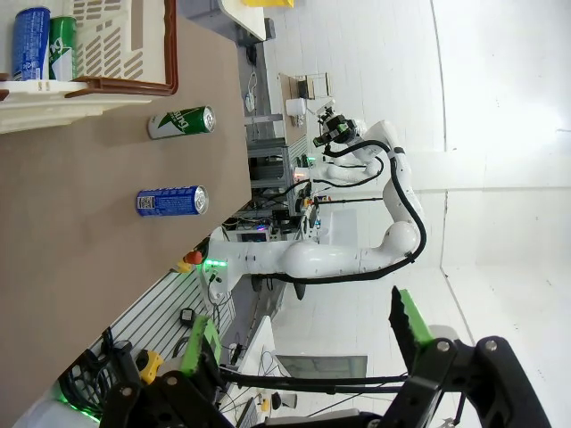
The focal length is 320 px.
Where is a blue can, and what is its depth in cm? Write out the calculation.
Pixel: (171, 201)
Edges: (171, 188), (172, 215)
Size in pixels = √((172 - 171)² + (215 - 188)²) = 27 px
True size ≈ 4.8 cm
Depth = focal length · true size / size in pixels = 320 · 4.8 / 27 = 56.9 cm
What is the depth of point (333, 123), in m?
1.042
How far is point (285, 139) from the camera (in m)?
2.611
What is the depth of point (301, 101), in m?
2.657
